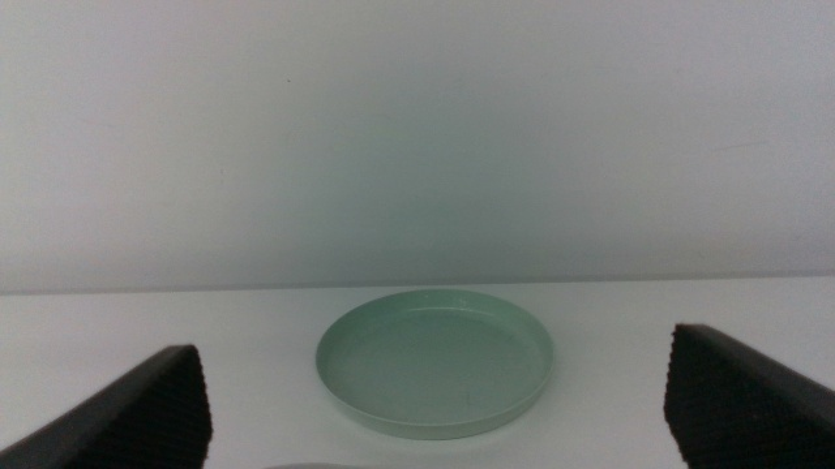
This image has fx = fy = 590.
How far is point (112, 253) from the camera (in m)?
0.68
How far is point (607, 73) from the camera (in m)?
0.59
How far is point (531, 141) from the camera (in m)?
0.62
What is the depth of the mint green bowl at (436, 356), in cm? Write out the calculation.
Real size ~ 18.4 cm
Opposite edges: (316, 364), (552, 364)
Size in pixels = 552 - 316 = 236 px
Distance from the camera = focal length * real size / size in pixels = 590 * 18.4 / 236 = 46.0 cm
